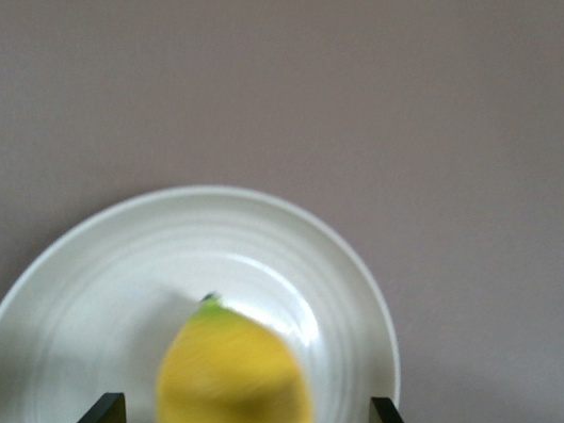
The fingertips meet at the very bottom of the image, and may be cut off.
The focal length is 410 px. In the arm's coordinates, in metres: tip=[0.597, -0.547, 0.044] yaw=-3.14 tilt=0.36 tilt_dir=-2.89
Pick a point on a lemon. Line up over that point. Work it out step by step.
Lemon: pixel (236, 409)
Going straight down, the gripper lands at: (239, 406)
Offset right in the image: about -0.002 m
Offset up in the image: about -0.001 m
Image right, in the arm's axes = (cos(yaw), sin(yaw)) = (cos(-3.14), sin(-3.14)) = (-1.000, -0.002)
Image up, in the arm's axes = (-sin(yaw), cos(yaw)) = (0.002, -1.000)
Move = offset right * image right + offset up * image up = -0.002 * (-1.000, -0.002) + (-0.001) * (0.002, -1.000) = (0.002, 0.001) m
Goal = tip + move = (0.597, -0.547) + (0.002, 0.001) = (0.599, -0.546) m
Length of the move = sqrt(0.002^2 + 0.001^2) = 0.002 m
Lined up already (within 0.02 m)? 0.002 < 0.02, so yes
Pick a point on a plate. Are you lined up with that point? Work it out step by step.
Plate: pixel (69, 309)
Going straight down, the gripper lands at: (239, 406)
Offset right in the image: about -0.070 m
Offset up in the image: about 0.041 m
Image right, in the arm's axes = (cos(yaw), sin(yaw)) = (cos(-3.14), sin(-3.14)) = (-1.000, -0.002)
Image up, in the arm's axes = (-sin(yaw), cos(yaw)) = (0.002, -1.000)
Move = offset right * image right + offset up * image up = -0.070 * (-1.000, -0.002) + 0.041 * (0.002, -1.000) = (0.070, -0.041) m
Goal = tip + move = (0.597, -0.547) + (0.070, -0.041) = (0.667, -0.588) m
Length of the move = sqrt(0.070^2 + (-0.041)^2) = 0.081 m
Lined up (within 0.02 m)? 0.081 >= 0.02, so no
